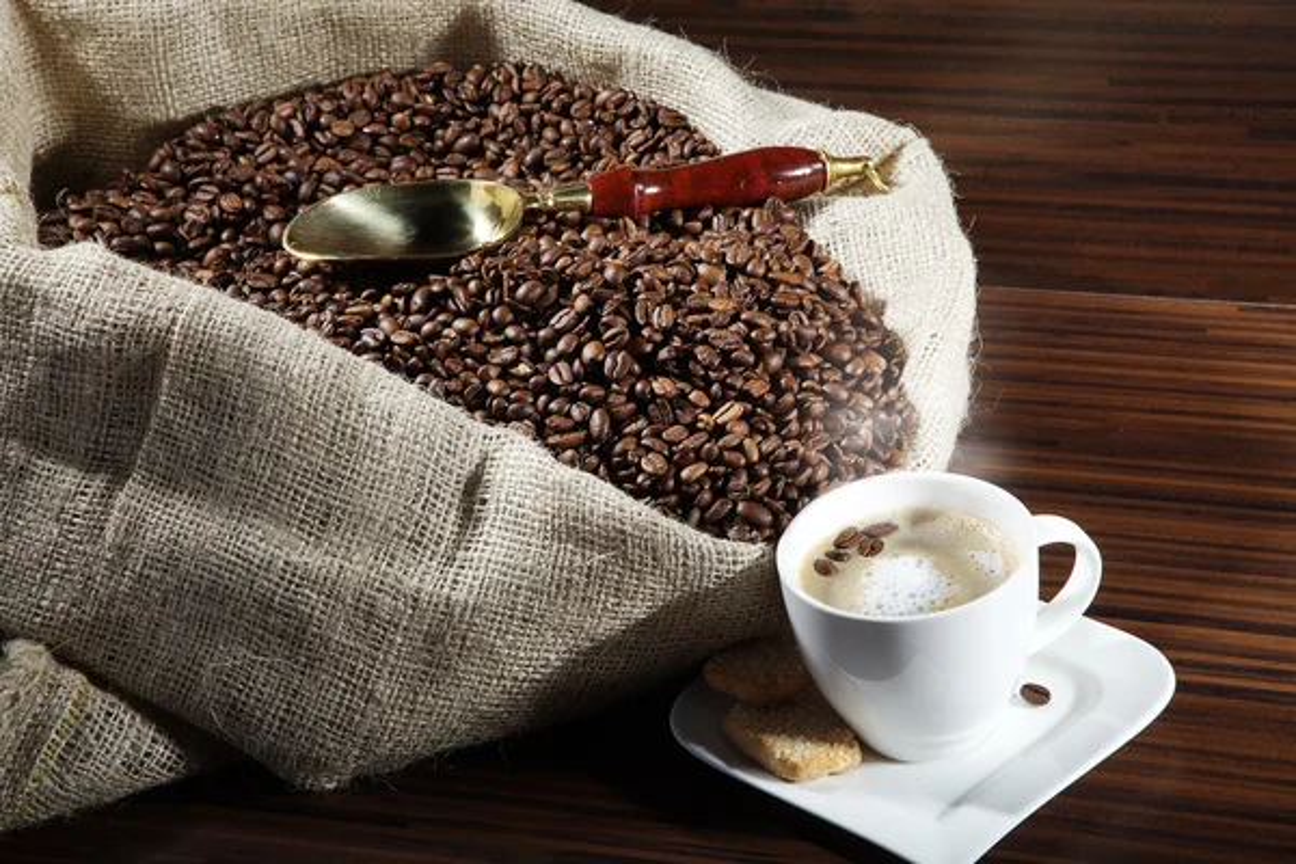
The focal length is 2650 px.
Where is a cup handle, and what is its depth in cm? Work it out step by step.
Pixel: (1074, 584)
Edge pixels: (1053, 640), (1072, 523)
Span in pixels = sqrt((1072 - 1053)^2 + (640 - 523)^2) = 119 px
Real span: about 3.8 cm
Distance = focal length * real span / span in pixels = 2650 * 3.8 / 119 = 84.6 cm
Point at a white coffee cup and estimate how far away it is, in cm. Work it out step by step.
Pixel: (938, 646)
Edge pixels: (821, 690), (1081, 530)
Span in pixels = sqrt((1081 - 821)^2 + (690 - 530)^2) = 305 px
Real span: about 9.5 cm
Distance = focal length * real span / span in pixels = 2650 * 9.5 / 305 = 82.5 cm
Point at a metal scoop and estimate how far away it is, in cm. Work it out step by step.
Pixel: (504, 204)
Edge pixels: (284, 234), (875, 165)
Span in pixels = sqrt((875 - 284)^2 + (234 - 165)^2) = 595 px
Real span: about 22.7 cm
Distance = focal length * real span / span in pixels = 2650 * 22.7 / 595 = 101.1 cm
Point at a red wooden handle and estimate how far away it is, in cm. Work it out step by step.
Pixel: (711, 182)
Edge pixels: (592, 195), (826, 169)
Span in pixels = sqrt((826 - 592)^2 + (195 - 169)^2) = 235 px
Real span: about 9.1 cm
Distance = focal length * real span / span in pixels = 2650 * 9.1 / 235 = 102.6 cm
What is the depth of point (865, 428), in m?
0.912
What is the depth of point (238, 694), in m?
0.854
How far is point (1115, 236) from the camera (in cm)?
118.8
